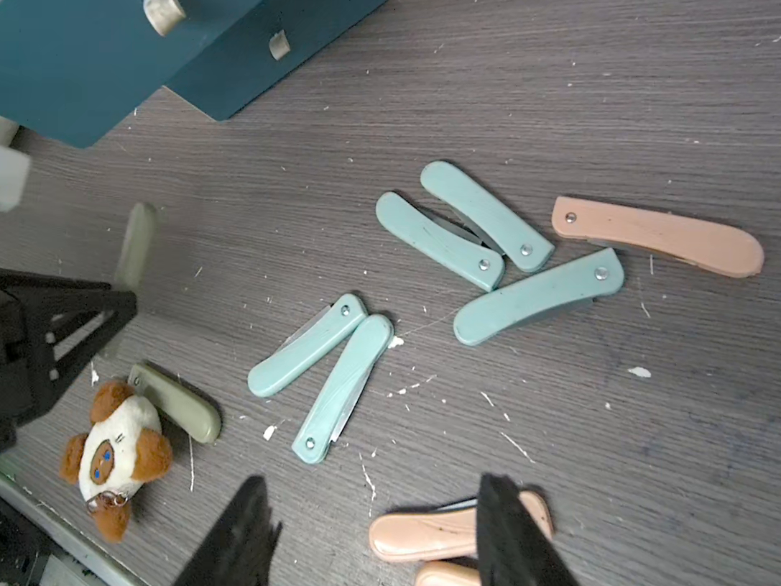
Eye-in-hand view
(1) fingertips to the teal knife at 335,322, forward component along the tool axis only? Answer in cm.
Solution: roughly 19.8 cm
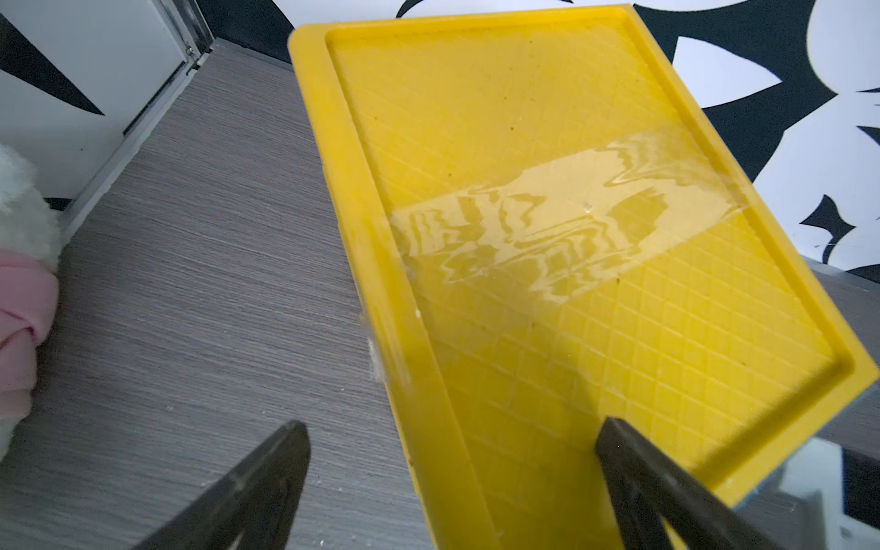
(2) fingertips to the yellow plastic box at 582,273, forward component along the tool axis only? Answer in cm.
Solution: roughly 3.8 cm
